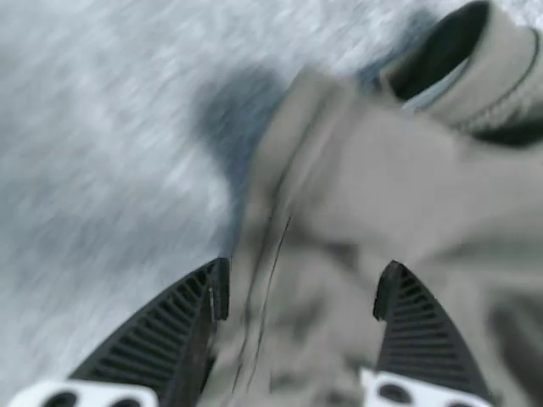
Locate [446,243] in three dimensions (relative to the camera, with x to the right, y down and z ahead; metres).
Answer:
(0.069, 0.017, 0.148)

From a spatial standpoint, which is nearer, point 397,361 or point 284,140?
point 397,361

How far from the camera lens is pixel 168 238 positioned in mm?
156

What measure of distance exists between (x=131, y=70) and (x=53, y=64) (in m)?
0.027

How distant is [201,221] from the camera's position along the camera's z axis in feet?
0.505

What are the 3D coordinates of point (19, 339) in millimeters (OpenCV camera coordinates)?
(-106, 61, 166)

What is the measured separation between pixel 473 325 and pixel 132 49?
0.168 metres

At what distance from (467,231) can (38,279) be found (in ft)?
0.562

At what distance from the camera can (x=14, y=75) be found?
13.6 centimetres

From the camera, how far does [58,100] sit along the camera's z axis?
0.139 metres

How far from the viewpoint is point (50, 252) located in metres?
0.155

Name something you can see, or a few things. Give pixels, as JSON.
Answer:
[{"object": "bunched beige shirt", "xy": [382, 187]}]

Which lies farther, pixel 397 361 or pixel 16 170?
pixel 16 170

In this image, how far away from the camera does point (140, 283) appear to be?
0.528ft

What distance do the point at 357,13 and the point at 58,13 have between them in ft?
0.337

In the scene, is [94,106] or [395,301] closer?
[395,301]

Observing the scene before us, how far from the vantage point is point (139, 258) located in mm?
158

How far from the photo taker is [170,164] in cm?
14.7
